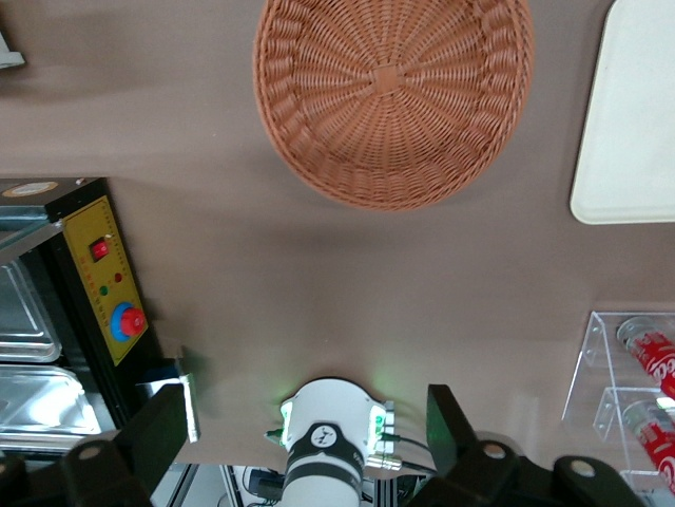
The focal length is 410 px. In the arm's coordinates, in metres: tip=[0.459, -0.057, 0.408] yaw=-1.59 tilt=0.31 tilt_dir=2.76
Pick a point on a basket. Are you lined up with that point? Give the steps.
Basket: at (392, 95)
Going straight down, the gripper lands at: (363, 162)
Error right in the picture ≈ 0.033 m
Error up in the picture ≈ 0.080 m
Picture right, in the arm's axes = (cos(yaw), sin(yaw)) = (cos(-1.59), sin(-1.59)) = (-0.019, -1.000)
Picture up, in the arm's axes = (-sin(yaw), cos(yaw)) = (1.000, -0.019)
Move = error right · picture right + error up · picture up = 0.033 · (-0.019, -1.000) + 0.080 · (1.000, -0.019) = (0.079, -0.035) m
Goal = tip + move = (0.459, -0.057) + (0.079, -0.035) = (0.538, -0.092) m
Length of the move = √(0.079² + (-0.035)²) = 0.086 m
Lined up (within 0.02 m)? 0.086 ≥ 0.02, so no
